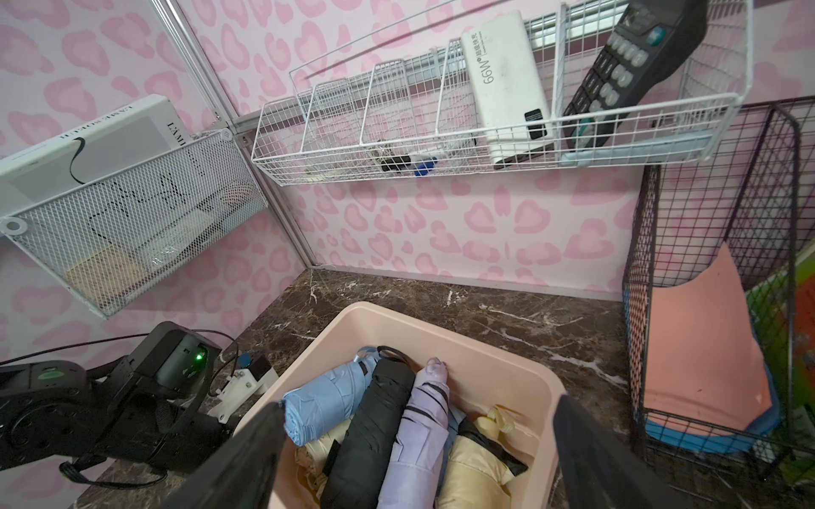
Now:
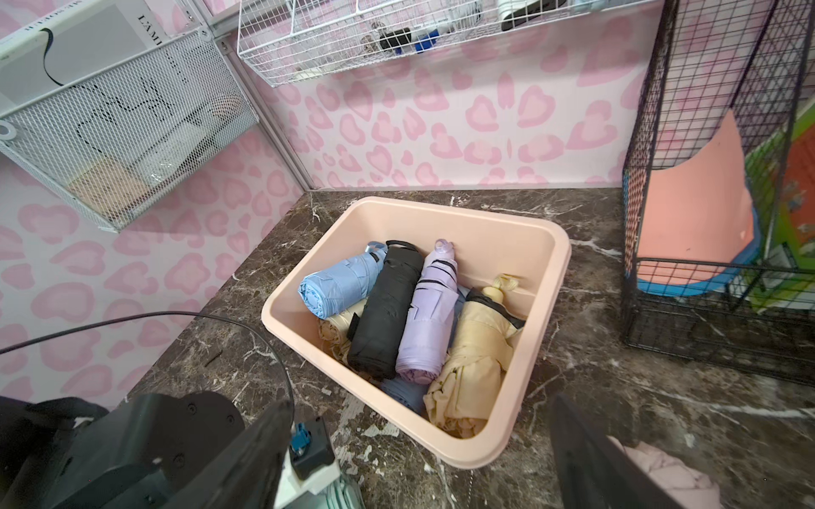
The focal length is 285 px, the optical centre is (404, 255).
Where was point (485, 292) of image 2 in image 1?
[480, 424]
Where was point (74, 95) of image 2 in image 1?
[93, 192]
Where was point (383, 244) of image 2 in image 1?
[375, 350]
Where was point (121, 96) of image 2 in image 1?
[138, 190]
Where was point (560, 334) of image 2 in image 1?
[565, 484]
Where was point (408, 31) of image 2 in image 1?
[407, 159]
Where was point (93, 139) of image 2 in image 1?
[101, 230]
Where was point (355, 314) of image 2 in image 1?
[336, 441]
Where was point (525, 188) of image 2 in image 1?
[523, 290]
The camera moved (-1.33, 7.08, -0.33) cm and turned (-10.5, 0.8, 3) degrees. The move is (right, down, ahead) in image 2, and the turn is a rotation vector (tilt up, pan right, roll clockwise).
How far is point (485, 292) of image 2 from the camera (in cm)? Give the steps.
Match in image 1: (480, 424)
Lens distortion: small, but non-square pixels can throw off triangulation
Depth by eye ≈ 36.2 cm
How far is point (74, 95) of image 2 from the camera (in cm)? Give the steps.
Match in image 1: (93, 192)
Lens distortion: small, but non-square pixels can throw off triangulation
Depth by eye ≈ 40.6 cm
